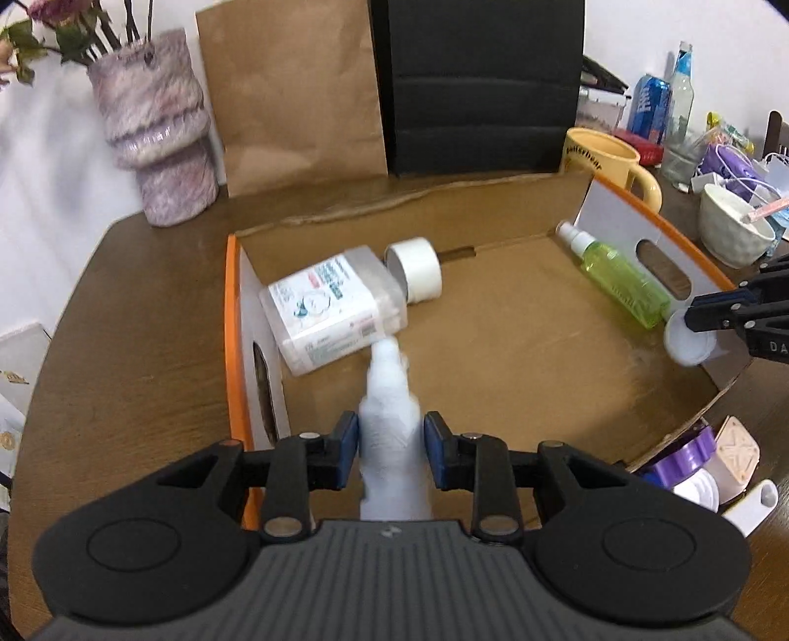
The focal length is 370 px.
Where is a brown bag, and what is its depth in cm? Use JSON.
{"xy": [289, 70], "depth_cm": 33.4}
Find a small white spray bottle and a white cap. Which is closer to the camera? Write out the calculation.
Small white spray bottle: at (393, 457), depth ~ 12.5 cm
White cap: at (576, 239), depth ~ 29.5 cm
Comparison: 12.5 < 29.5
Closer to the camera: small white spray bottle
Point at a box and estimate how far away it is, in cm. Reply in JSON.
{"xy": [524, 354], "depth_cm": 24.2}
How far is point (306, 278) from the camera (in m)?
0.235
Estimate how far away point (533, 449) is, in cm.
19.7
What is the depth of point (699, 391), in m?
0.206
